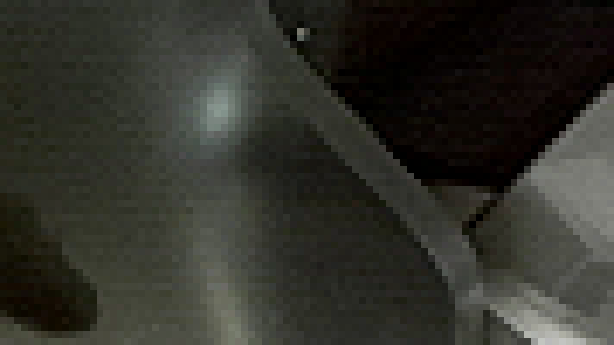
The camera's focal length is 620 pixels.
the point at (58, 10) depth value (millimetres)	104
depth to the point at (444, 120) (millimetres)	193
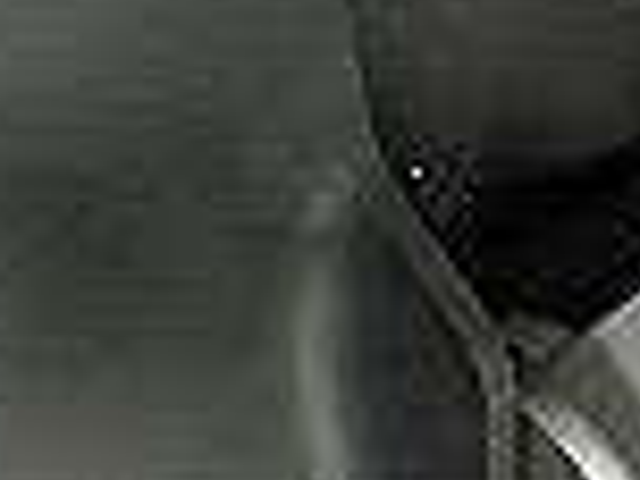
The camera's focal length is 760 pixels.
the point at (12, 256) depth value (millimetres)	173
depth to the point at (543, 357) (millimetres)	207
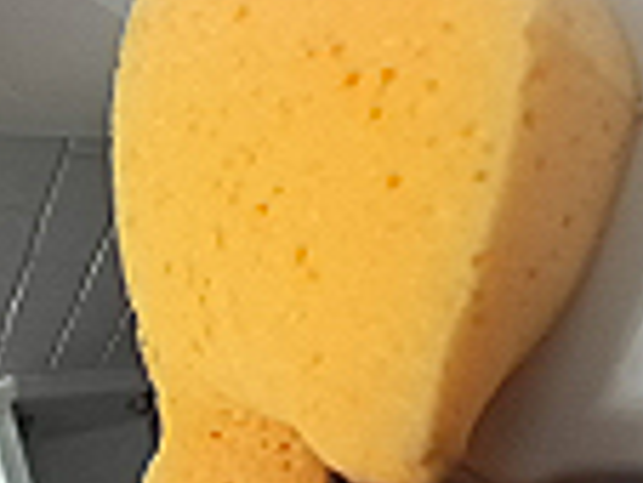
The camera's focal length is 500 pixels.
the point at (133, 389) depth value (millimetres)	819
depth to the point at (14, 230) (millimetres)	530
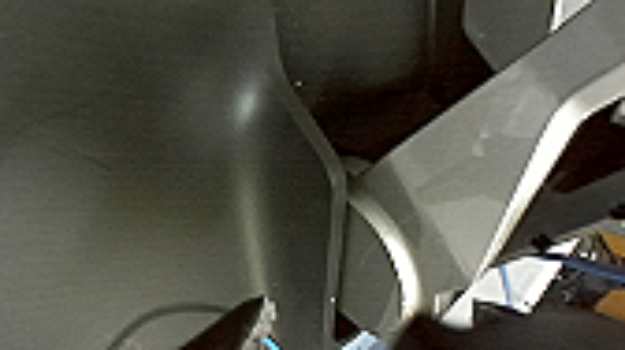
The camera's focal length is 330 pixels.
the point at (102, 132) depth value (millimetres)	135
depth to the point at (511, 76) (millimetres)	124
